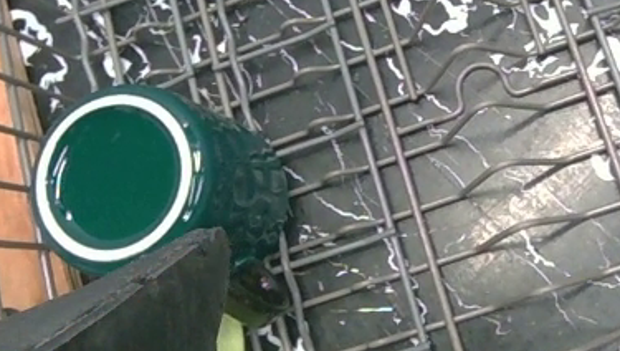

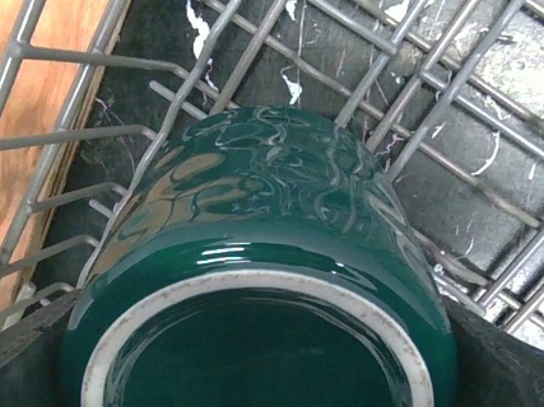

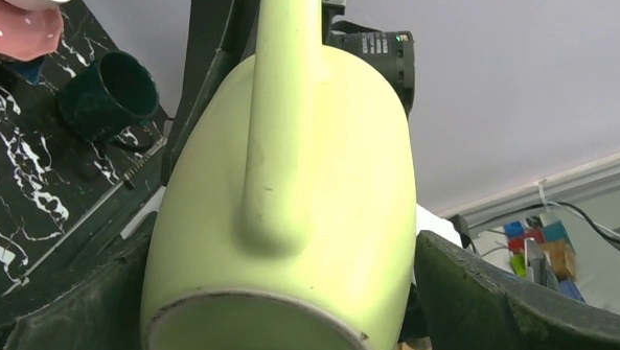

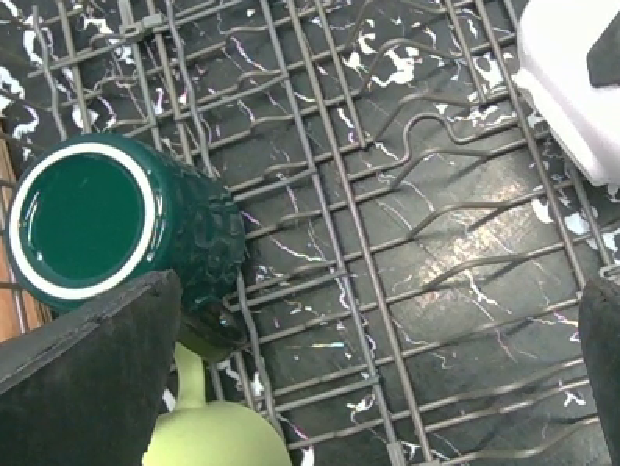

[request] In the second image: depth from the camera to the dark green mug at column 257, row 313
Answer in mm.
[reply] 97 millimeters
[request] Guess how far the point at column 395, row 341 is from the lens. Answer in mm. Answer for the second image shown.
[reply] 97 millimeters
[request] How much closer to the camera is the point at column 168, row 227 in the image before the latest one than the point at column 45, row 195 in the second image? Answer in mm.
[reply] 132 millimeters
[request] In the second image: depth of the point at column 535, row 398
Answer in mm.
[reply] 84 millimeters
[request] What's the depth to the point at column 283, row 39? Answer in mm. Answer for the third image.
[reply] 100 millimeters
